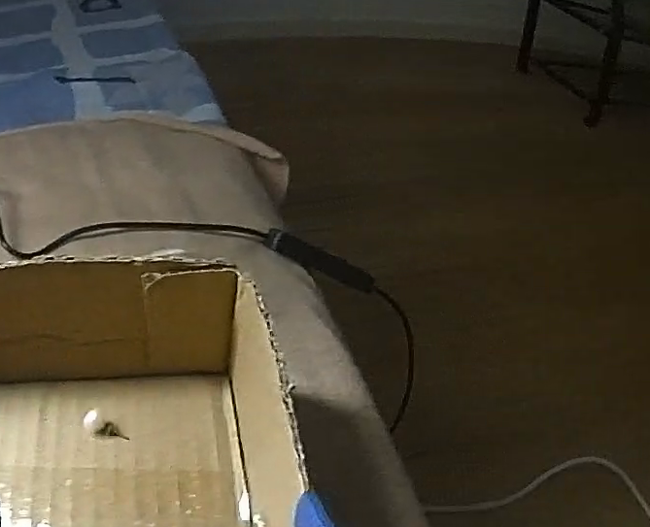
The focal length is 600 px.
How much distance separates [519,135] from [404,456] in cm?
91.4

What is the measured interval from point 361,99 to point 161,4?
0.555m

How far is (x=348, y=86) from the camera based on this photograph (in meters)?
1.359

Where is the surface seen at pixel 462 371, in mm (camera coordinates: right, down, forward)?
(179, 129, 738)

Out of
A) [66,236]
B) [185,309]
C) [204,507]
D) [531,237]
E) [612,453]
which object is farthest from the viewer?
[531,237]

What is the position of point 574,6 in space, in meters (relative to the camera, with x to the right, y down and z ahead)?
(0.736, -0.710, 1.459)

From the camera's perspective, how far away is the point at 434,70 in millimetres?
1517

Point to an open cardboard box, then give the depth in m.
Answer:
(54, 319), 0.217 m

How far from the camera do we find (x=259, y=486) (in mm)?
195

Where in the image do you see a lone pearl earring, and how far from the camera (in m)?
(95, 421), 0.219 m

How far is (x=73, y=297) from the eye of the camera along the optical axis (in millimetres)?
214

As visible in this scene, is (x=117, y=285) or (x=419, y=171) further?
(x=419, y=171)

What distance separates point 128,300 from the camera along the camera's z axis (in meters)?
0.220

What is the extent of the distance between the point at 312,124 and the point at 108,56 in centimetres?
63.8

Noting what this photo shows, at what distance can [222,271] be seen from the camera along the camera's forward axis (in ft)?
0.712

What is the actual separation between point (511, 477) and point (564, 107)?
3.836 feet

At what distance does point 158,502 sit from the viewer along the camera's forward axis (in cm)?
19.9

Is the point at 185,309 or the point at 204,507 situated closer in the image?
the point at 204,507

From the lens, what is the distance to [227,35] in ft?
4.907
